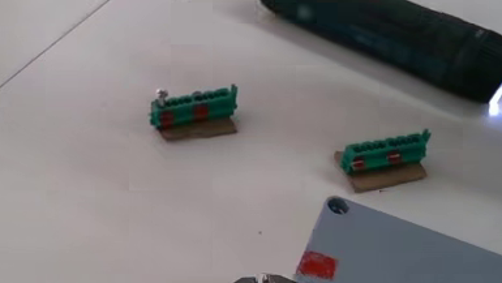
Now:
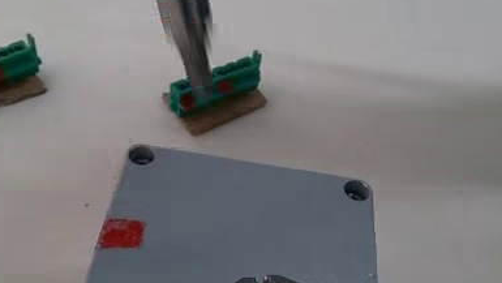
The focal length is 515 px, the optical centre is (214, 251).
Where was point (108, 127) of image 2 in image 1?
[284, 172]
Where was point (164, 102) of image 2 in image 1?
[336, 159]
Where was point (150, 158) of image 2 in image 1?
[345, 209]
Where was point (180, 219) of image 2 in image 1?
[365, 264]
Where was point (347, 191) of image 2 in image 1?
out of view
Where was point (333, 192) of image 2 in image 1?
[496, 269]
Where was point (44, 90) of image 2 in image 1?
[235, 131]
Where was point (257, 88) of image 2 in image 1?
[420, 161]
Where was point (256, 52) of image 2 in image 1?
[426, 131]
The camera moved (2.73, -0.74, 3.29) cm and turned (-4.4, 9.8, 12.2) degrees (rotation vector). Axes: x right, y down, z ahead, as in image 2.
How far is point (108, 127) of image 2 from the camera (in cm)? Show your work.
In image 1: (284, 172)
Lens distortion: small
Without the rotation = (284, 172) rotated by (4.4, -9.8, -12.2) degrees = (174, 128)
Parallax in x = 174 − 108 = 66 px
Pixels from centre = 174 − 214 = -40 px
Depth = (focal length × move right − pixels from centre × move ahead) / parallax = (515 × 2.73 − (-40) × 3.29) / 66 = (1405.95 − (-131.6)) / 66 = 1537.55 / 66 = 23.3 cm
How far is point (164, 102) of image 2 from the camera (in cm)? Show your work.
In image 1: (336, 159)
Lens distortion: small
Without the rotation = (336, 159) rotated by (4.4, -9.8, -12.2) degrees = (222, 106)
Parallax in x = 222 − 164 = 58 px
Pixels from centre = 222 − 214 = 8 px
Depth = (focal length × move right − pixels from centre × move ahead) / parallax = (515 × 2.73 − 8 × 3.29) / 58 = (1405.95 − 26.32) / 58 = 1379.63 / 58 = 23.8 cm
